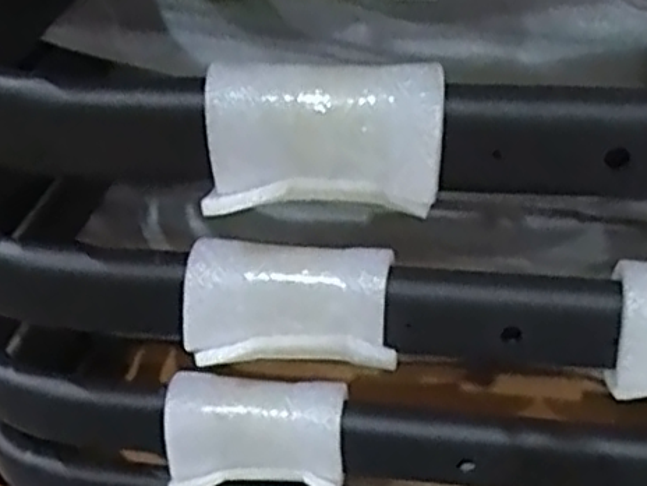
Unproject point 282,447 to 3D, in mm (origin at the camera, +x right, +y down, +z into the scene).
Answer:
(-19, 93, 394)

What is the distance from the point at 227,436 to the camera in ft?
1.298

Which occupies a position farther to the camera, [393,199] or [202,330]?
[202,330]

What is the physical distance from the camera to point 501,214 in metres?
0.584

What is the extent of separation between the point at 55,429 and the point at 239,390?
0.116 m

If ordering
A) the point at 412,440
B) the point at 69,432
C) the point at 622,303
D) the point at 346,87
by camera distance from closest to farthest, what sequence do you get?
1. the point at 346,87
2. the point at 622,303
3. the point at 412,440
4. the point at 69,432

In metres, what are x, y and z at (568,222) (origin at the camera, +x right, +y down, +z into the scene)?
(0.164, -0.014, 0.577)

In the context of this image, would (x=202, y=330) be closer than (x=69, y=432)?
Yes

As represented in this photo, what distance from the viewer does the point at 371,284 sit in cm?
33.6

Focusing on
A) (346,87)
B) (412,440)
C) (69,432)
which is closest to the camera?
(346,87)

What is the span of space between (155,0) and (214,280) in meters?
0.256

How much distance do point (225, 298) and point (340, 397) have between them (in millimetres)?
85

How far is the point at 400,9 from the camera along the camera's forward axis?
48.7 centimetres

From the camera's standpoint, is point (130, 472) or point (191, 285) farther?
point (130, 472)

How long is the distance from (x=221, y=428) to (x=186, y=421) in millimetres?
16

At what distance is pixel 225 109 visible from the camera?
0.290 meters

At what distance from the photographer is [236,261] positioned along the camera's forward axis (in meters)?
0.345

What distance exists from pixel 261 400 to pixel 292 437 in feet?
0.073

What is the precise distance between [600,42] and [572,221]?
15.4cm

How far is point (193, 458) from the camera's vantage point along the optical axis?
1.311 ft

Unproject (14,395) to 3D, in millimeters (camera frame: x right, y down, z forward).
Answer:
(-156, 77, 438)

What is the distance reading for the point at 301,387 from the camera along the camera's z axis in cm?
39.7

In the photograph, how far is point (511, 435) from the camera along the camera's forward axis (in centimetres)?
38.1
